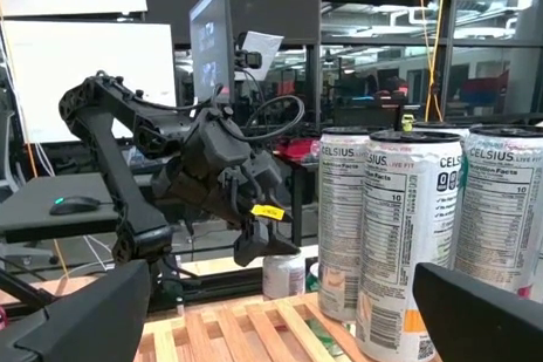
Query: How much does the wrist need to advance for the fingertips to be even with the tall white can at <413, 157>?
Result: Still 0.119 m.
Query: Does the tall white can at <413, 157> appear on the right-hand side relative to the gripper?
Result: yes
